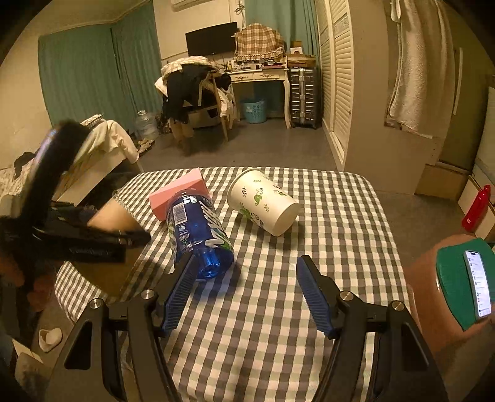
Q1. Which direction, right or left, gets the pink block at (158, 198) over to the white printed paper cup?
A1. right

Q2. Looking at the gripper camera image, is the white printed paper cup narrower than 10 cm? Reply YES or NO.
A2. YES

